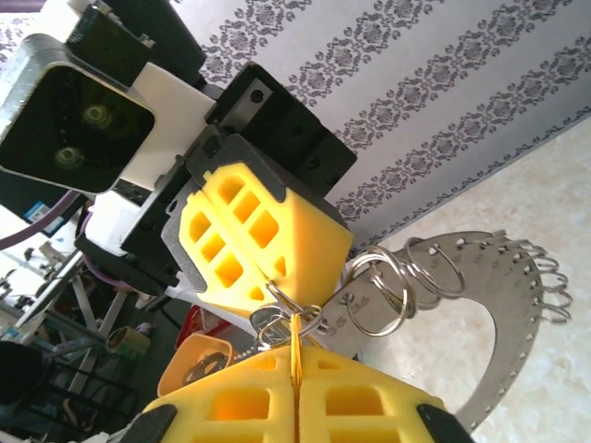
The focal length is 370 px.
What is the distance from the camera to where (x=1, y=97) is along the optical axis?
0.12 m

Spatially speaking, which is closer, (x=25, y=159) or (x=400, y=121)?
(x=25, y=159)

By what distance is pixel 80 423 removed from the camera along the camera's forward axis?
105.01 inches

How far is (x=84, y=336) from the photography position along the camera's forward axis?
3245mm

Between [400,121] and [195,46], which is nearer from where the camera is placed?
[195,46]

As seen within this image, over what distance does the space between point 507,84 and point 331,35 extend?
340 millimetres

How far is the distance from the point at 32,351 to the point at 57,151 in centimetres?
311.9

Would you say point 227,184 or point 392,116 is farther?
point 392,116

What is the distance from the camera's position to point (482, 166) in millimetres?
771

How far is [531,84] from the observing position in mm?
674

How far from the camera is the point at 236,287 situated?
125mm

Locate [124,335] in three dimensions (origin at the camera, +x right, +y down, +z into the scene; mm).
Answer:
(-1467, 977, 3135)

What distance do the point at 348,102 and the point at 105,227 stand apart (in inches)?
18.65

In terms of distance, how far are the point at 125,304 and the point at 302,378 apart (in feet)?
14.37

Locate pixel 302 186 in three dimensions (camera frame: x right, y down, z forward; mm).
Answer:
(3, -13, 141)

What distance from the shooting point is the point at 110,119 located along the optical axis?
134mm

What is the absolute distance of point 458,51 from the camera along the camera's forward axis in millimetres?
639

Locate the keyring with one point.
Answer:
[508, 306]
